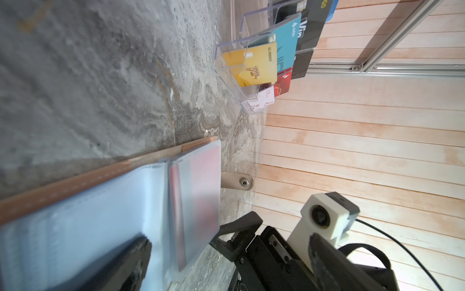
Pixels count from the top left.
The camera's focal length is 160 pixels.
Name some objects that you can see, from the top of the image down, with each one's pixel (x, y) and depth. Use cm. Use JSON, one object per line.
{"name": "red card", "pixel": [282, 86], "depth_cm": 28.3}
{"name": "white card", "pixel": [266, 97], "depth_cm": 28.2}

